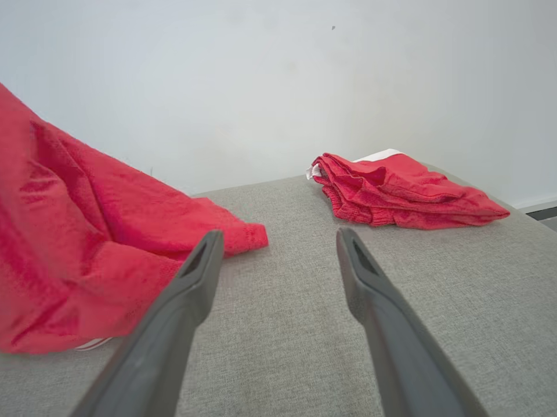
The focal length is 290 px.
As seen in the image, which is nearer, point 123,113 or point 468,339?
point 468,339

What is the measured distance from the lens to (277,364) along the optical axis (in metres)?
0.170

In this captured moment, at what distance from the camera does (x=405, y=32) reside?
52.1cm

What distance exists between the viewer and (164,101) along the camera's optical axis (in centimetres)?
51.5

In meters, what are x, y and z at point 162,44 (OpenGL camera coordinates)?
(-0.188, 0.266, -0.481)

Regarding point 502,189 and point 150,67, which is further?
point 502,189

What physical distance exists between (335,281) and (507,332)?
12.1 centimetres

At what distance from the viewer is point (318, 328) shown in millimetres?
188

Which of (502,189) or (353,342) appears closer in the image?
(353,342)

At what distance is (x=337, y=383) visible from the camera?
0.512 feet

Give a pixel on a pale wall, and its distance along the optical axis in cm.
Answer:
(266, 76), 52.1 cm

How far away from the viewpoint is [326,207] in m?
0.333

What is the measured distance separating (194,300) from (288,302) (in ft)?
0.455

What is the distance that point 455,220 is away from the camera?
26.7 cm

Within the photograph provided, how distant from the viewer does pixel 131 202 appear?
0.232 meters

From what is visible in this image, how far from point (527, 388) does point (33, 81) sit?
70.7cm

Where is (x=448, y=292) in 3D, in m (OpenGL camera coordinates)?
(0.129, -0.063, -0.204)

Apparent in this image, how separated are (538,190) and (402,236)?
28.41 inches
